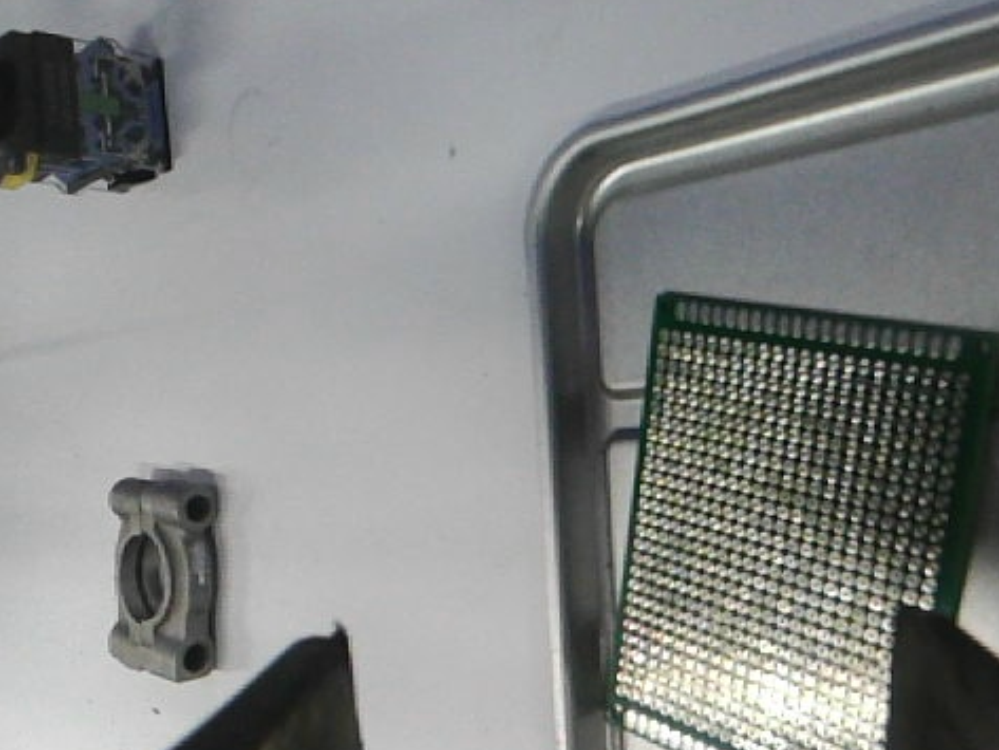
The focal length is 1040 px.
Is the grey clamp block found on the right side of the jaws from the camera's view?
No

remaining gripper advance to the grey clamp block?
0.146 meters

